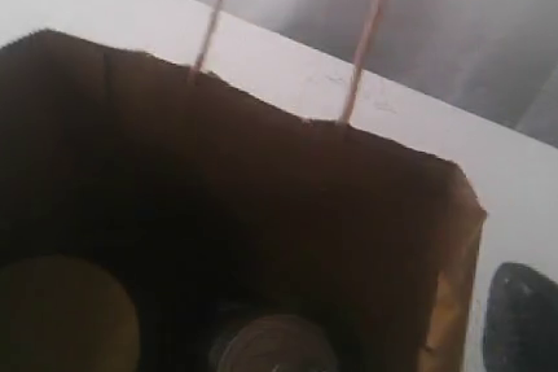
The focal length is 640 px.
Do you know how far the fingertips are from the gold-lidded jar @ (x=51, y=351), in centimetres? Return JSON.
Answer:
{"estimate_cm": 19.2}
